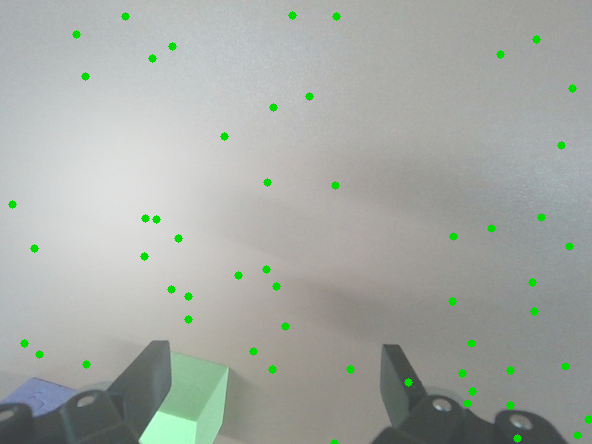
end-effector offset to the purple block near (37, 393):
left: 0.227 m, down: 0.103 m, forward: 0.149 m
